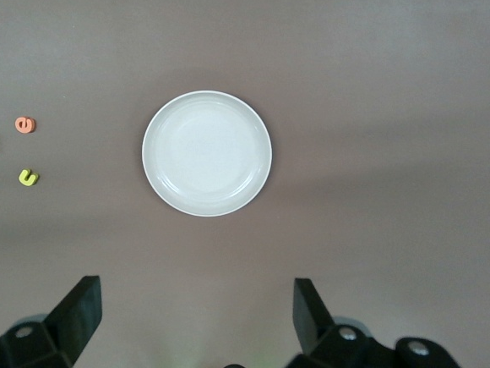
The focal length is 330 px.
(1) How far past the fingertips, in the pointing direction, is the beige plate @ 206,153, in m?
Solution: ~0.364 metres.
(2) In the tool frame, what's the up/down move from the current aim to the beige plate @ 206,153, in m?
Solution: 0.038 metres up.
